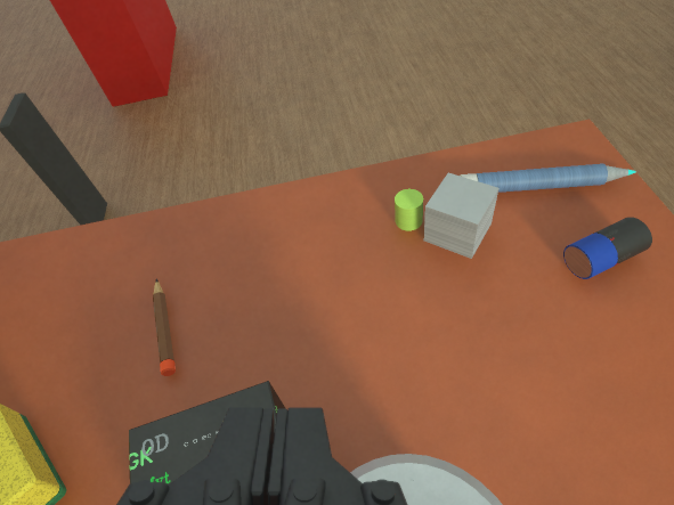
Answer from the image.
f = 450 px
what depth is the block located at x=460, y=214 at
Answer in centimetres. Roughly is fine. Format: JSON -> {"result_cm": 32}
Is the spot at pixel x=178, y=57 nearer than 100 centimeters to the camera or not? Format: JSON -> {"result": false}
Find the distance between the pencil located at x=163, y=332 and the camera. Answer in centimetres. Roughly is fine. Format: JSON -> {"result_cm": 32}
